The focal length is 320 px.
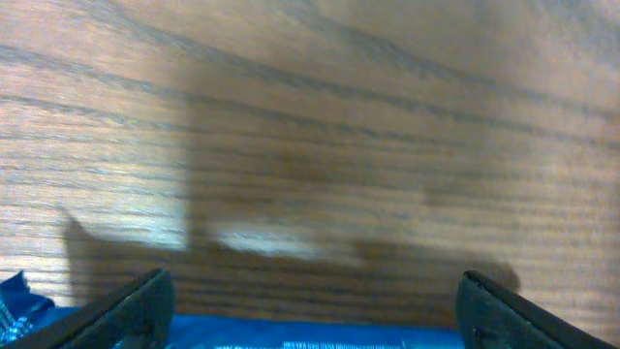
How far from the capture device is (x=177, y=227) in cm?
11.6

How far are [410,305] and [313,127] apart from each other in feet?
0.265

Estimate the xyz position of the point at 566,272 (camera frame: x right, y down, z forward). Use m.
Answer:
(0.105, 0.040, 0.129)

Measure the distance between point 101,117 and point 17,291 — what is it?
2.75 inches

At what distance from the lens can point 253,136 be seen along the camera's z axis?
0.374 feet

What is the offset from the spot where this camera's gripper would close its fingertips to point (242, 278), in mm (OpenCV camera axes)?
(-26, 6, 25)

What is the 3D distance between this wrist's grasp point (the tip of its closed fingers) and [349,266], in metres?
0.031

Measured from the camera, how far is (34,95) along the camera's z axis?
107mm

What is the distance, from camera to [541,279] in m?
0.128

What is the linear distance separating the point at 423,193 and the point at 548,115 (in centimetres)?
5.7

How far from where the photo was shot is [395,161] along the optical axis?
0.118 metres

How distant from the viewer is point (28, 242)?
0.113m

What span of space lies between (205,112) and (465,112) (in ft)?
0.314

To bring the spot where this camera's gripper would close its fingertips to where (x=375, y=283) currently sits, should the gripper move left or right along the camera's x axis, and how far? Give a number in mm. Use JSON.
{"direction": "right", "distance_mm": 26}

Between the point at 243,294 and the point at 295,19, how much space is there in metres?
0.103

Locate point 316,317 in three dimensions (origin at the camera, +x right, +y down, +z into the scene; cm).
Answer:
(0.1, 5.6, 12.4)

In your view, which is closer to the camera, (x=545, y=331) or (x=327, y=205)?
(x=545, y=331)

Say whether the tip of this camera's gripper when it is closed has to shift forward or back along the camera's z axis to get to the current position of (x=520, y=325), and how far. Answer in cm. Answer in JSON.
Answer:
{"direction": "back", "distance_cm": 2.9}

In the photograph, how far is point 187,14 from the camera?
107mm

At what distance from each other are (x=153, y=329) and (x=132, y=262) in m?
0.041

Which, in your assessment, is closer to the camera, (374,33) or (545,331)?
(545,331)

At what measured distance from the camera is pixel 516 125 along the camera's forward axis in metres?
0.120

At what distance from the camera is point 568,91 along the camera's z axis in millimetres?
120

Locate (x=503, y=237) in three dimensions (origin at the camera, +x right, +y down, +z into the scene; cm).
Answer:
(7.6, 2.5, 12.5)
